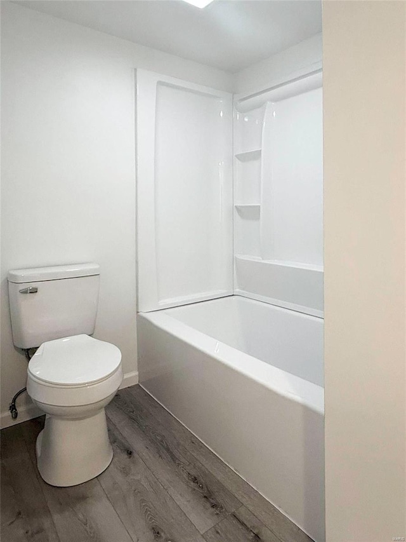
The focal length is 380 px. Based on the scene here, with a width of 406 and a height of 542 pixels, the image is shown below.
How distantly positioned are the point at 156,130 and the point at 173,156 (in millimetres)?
208

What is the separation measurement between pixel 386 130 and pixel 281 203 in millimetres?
1789

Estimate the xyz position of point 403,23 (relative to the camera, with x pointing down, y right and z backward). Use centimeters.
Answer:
(-56, 46, -88)

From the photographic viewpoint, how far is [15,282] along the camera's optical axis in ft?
6.59

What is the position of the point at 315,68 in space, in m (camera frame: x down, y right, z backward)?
(-1.24, 0.69, -2.35)

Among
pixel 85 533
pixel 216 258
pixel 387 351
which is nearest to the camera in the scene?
pixel 387 351

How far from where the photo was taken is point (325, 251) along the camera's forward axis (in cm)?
110

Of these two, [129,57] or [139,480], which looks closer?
[139,480]

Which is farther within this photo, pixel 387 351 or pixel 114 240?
pixel 114 240

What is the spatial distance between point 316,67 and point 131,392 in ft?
7.78

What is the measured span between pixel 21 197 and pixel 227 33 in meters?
1.55

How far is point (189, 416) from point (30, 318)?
1.01 meters

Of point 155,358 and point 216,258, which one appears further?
point 216,258

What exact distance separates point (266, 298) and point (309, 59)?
5.25 feet

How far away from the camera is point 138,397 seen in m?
2.50

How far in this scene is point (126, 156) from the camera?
249 centimetres

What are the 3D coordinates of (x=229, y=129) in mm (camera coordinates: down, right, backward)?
(-1094, 209, -2986)

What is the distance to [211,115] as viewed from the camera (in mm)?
2896

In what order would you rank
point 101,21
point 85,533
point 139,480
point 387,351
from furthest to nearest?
point 101,21 > point 139,480 > point 85,533 > point 387,351

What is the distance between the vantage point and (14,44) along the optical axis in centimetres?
205

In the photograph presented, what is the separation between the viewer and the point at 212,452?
192 cm

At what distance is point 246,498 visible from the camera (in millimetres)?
1610

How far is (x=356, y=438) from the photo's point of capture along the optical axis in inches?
41.1
